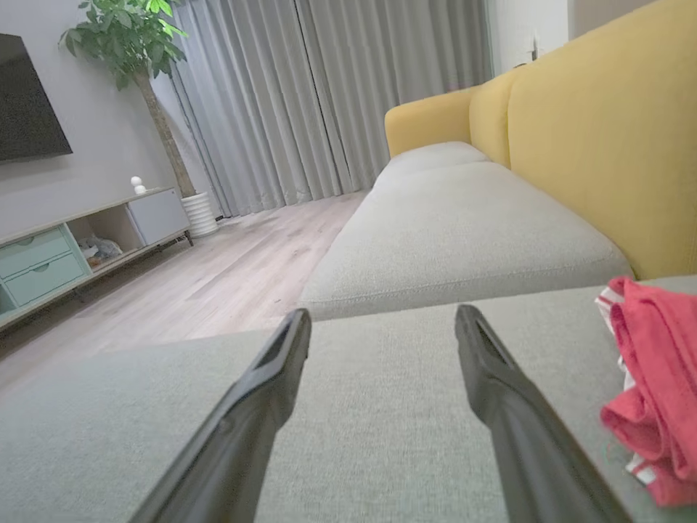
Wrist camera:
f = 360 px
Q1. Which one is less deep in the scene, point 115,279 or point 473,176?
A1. Point 473,176

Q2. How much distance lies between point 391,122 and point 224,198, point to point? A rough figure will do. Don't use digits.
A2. Eighty-five inches

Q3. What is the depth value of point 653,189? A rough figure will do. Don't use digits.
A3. Eighteen inches

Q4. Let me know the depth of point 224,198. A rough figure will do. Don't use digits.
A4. One hundred sixty-one inches

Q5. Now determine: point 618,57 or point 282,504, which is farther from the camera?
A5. Point 618,57

